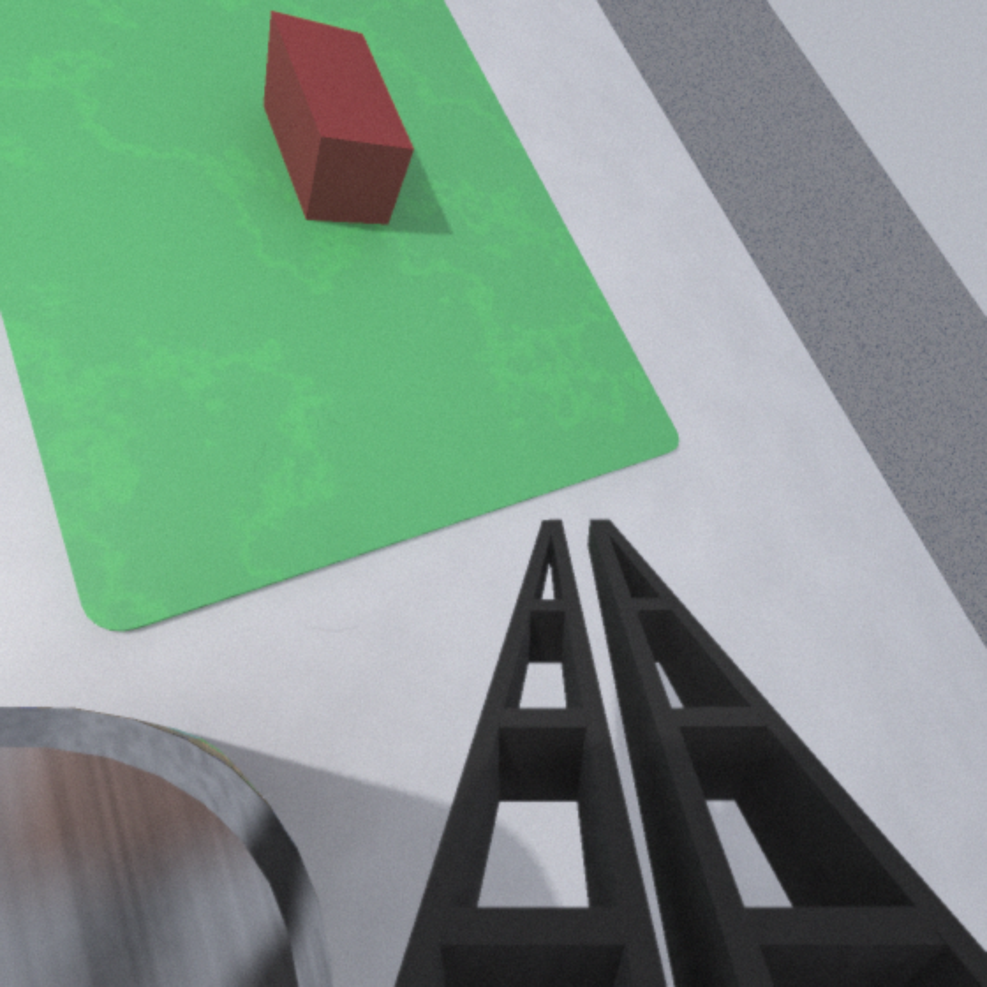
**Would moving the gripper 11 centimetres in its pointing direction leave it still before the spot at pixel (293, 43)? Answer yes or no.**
Yes.

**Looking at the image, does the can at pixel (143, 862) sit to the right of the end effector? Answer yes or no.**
No.

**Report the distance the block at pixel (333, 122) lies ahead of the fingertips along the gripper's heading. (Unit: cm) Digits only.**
15.6

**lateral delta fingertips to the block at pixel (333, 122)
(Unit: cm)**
left: 8.0

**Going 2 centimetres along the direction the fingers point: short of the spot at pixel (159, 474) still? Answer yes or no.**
Yes.

